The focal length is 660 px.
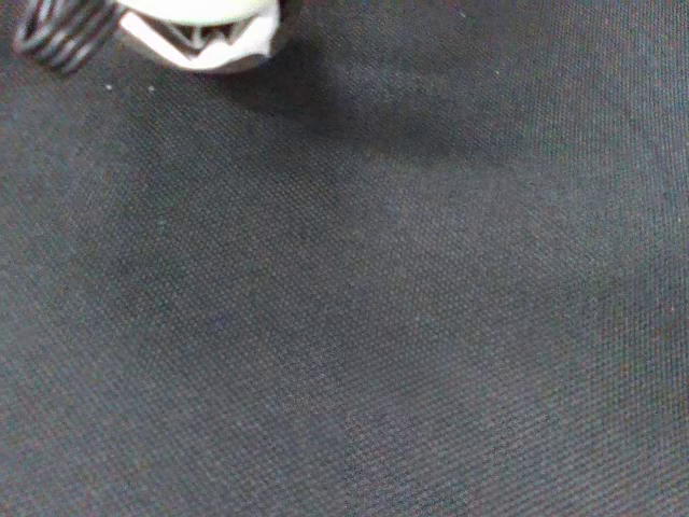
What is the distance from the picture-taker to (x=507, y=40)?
0.127 meters

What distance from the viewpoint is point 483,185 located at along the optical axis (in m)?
0.110

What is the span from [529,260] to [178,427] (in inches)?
2.27

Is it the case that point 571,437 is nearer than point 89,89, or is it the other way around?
point 571,437

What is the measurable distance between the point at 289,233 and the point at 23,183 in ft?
0.139

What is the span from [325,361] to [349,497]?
18 millimetres

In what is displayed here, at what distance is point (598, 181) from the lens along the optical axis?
0.367 feet

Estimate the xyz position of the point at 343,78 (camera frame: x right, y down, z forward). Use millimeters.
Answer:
(-1, -33, 120)

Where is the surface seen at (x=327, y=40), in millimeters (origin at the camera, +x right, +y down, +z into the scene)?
(-4, -41, 124)

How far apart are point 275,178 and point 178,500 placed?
51 millimetres

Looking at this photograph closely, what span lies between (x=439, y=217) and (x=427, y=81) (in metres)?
0.030

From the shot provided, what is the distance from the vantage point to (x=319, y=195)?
0.350 feet

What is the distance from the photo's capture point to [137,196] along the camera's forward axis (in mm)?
104

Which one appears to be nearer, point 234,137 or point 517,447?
point 517,447

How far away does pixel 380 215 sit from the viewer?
106mm

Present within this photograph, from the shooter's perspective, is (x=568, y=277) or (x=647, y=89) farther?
(x=647, y=89)

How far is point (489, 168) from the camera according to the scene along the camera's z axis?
0.112 meters

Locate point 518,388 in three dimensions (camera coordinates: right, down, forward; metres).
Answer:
(0.024, 0.018, 0.093)

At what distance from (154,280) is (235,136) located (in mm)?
29

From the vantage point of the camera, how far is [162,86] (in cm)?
11.6

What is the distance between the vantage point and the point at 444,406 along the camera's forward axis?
0.298ft
